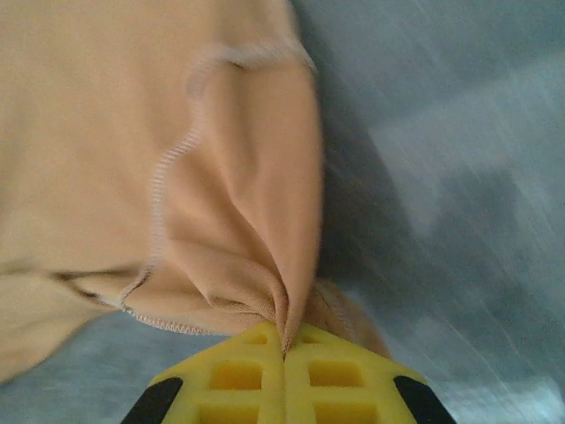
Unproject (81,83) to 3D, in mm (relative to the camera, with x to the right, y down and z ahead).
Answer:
(-144, -88, 241)

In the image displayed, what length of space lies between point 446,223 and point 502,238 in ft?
0.071

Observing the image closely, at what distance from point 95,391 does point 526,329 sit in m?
0.291

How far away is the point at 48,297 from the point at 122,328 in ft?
0.211

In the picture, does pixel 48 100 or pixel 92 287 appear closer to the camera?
pixel 92 287

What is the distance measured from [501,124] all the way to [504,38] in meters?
0.034

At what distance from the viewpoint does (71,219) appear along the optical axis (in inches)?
9.78

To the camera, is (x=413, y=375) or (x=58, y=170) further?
(x=58, y=170)

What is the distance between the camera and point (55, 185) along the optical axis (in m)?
0.257

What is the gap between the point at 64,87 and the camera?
0.248 m

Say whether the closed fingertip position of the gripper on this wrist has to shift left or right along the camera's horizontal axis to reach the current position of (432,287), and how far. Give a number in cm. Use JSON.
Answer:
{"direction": "right", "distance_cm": 6.3}

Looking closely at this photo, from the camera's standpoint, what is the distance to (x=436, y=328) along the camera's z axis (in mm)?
150

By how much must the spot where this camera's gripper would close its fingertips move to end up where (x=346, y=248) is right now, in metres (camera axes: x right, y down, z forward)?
(0.029, -0.016, 0.074)

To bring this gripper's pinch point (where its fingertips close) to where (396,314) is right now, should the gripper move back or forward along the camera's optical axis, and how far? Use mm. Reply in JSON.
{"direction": "forward", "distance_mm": 64}

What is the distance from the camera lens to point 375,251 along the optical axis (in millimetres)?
161

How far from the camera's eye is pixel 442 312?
14.8 cm

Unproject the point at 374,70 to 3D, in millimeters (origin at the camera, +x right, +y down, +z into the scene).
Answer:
(41, -64, 158)

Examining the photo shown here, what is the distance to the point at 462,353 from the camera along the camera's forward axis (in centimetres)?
14.5

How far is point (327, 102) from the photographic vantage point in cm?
17.0

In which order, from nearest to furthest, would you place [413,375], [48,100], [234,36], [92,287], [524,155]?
[413,375]
[524,155]
[234,36]
[92,287]
[48,100]

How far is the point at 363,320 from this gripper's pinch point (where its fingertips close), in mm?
67

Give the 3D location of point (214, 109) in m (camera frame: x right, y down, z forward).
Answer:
(-0.035, -0.048, 0.167)

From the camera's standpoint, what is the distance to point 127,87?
0.220 m

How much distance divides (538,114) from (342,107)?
7.9cm

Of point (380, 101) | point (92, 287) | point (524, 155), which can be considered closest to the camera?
point (524, 155)

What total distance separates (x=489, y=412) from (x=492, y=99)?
0.128 metres

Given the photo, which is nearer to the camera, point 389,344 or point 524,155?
point 524,155
